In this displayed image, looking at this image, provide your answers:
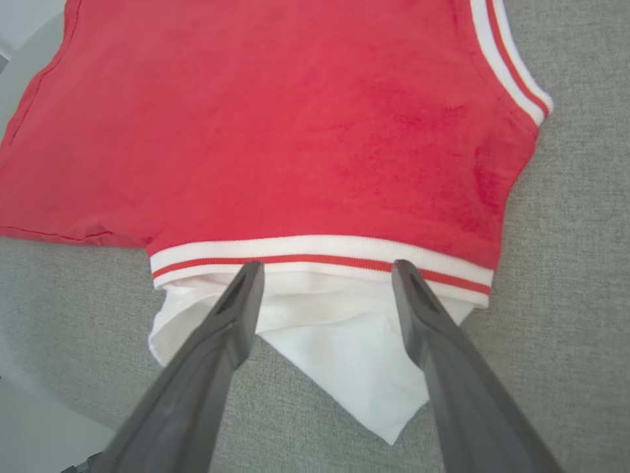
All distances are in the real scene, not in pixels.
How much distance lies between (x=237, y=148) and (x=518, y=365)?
166 mm

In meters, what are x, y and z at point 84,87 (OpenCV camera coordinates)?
(-0.194, -0.125, 0.277)

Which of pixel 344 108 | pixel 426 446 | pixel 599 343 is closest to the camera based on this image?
pixel 599 343

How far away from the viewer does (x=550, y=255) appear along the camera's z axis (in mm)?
113

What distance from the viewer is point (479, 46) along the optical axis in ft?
0.467

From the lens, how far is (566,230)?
0.112 m

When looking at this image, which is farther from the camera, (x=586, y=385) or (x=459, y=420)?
(x=586, y=385)

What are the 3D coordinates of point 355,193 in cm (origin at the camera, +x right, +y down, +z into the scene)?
(1.8, -1.9, 13.9)

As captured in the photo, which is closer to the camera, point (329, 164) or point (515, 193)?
point (515, 193)

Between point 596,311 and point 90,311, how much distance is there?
26.1cm

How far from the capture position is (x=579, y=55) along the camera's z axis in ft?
0.415

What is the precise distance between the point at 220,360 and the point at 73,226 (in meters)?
0.198

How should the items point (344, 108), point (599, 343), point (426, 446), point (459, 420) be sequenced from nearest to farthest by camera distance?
point (459, 420) < point (599, 343) < point (426, 446) < point (344, 108)

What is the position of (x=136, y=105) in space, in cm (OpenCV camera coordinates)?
(-12.5, -9.2, 23.2)

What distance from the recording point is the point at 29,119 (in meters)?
0.304

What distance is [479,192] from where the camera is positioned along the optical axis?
0.120 m

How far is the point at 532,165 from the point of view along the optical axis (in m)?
0.122

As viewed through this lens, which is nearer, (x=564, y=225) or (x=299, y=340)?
(x=564, y=225)

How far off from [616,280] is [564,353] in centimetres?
3.1

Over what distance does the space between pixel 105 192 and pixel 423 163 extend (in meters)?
0.200

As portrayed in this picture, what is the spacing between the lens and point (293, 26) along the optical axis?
199 mm

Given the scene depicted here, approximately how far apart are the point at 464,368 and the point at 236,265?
4.30 inches

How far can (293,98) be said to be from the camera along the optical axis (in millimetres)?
177
